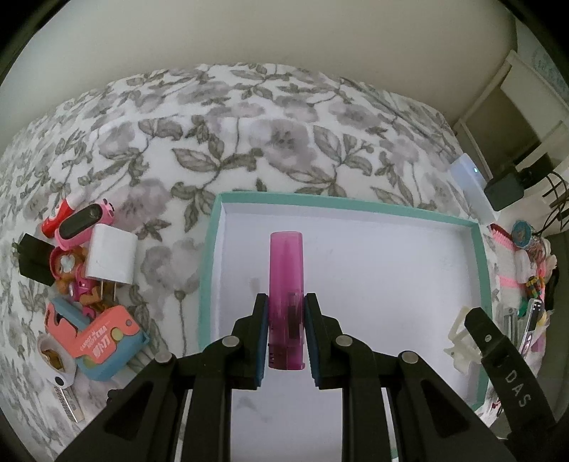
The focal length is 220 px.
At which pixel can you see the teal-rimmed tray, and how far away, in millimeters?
(387, 270), 186 millimeters

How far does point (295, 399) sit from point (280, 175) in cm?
20.1

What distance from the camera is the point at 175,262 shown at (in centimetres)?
16.7

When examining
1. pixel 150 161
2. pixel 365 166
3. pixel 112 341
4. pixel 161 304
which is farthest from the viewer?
pixel 365 166

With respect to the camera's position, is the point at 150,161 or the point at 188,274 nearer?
the point at 188,274

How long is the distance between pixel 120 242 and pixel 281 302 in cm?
13.6

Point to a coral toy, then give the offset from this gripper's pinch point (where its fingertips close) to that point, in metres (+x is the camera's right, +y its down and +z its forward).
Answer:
(106, 341), offset (-0.133, 0.039, -0.018)

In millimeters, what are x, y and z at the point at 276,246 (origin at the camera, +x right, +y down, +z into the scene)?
(-4, 1, 125)

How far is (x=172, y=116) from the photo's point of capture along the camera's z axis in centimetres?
21.7

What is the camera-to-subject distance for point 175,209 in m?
0.181

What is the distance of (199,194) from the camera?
7.42 inches

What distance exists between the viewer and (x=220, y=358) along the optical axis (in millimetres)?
68

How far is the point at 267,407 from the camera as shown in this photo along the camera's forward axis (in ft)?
0.451

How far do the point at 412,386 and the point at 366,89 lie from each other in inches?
16.15

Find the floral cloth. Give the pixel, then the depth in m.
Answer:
(249,135), 0.212 m

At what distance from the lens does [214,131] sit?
20.8 cm

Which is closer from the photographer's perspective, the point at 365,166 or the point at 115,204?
the point at 115,204

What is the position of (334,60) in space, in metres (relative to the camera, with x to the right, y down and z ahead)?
(0.094, -0.340, 0.291)

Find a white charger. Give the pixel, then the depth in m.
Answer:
(111, 258), 0.130 m

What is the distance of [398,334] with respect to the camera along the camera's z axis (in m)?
0.169

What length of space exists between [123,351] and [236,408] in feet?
0.322
